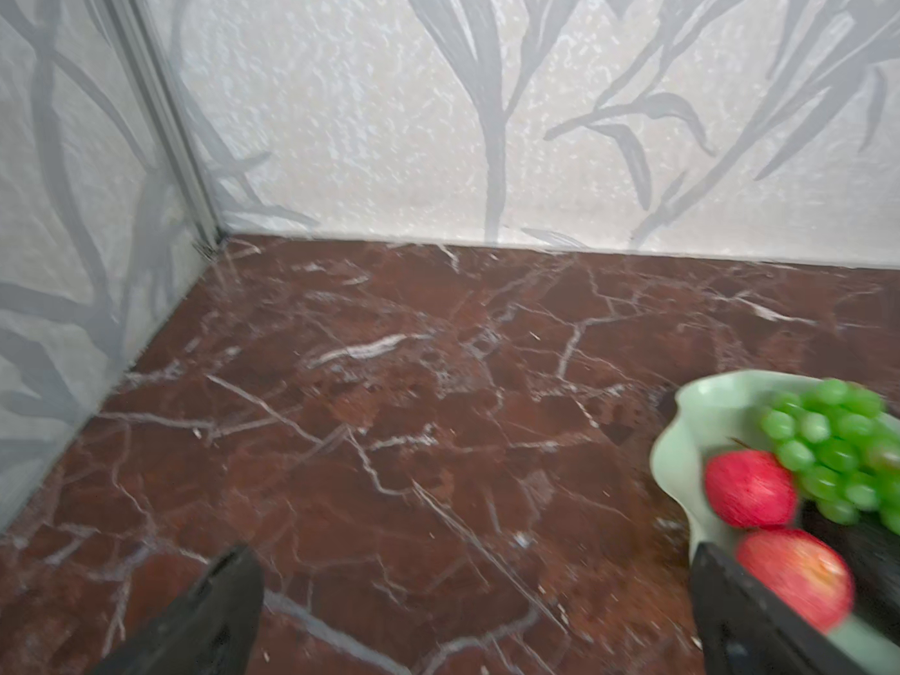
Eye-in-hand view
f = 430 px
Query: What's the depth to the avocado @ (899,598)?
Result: ~10.1 inches
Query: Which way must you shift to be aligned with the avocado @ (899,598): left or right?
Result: right
